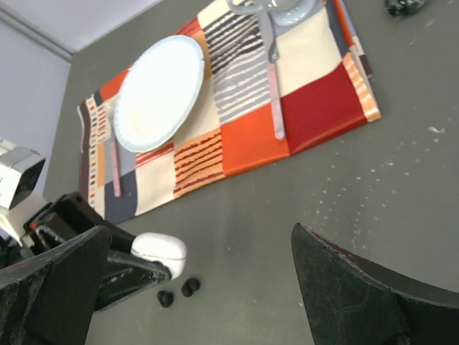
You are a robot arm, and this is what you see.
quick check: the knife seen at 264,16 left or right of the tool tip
Right, I think.
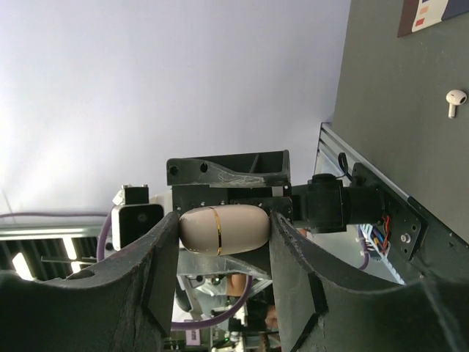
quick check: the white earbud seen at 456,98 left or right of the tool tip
Right, I think.
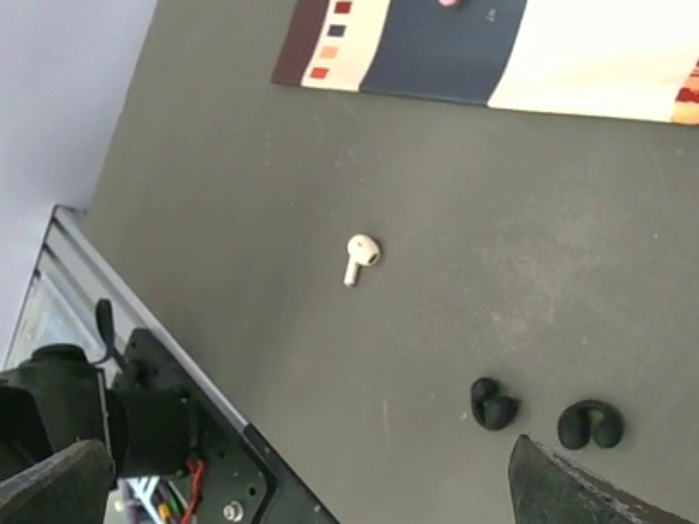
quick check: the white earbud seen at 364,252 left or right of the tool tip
Right, I think.
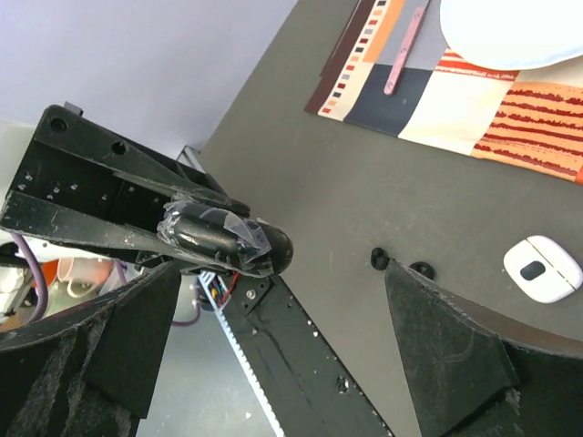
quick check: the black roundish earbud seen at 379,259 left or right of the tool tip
Right, I think.
